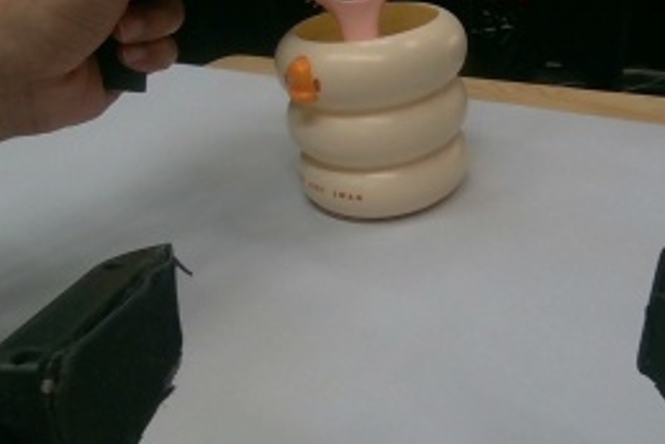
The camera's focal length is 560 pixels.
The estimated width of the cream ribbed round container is 10 centimetres.
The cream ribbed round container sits 27 centimetres from the camera.
